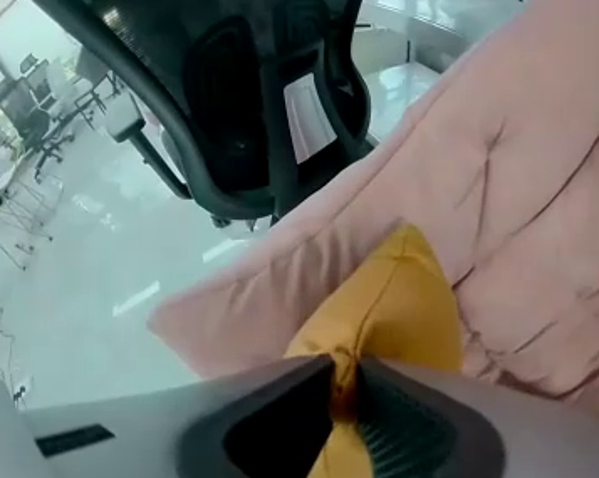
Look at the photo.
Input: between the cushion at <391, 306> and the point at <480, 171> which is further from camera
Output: the point at <480, 171>
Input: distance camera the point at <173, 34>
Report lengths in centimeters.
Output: 25.8 cm
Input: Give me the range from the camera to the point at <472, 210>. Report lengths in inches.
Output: 8.9 in
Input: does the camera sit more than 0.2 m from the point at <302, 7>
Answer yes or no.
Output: yes
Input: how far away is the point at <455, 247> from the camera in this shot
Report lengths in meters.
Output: 0.243 m
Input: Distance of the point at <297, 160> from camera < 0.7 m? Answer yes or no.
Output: yes
